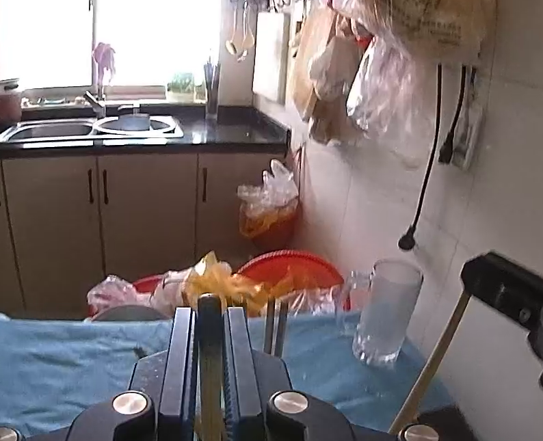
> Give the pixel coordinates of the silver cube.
This photo doesn't show any silver cube.
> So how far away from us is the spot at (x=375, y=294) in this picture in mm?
About 612 millimeters
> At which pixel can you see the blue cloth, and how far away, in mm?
(x=48, y=370), 514 millimeters
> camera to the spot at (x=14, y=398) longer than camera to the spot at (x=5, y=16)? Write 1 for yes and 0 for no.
0
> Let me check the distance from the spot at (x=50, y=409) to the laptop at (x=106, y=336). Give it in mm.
I don't see the laptop anywhere in the frame.
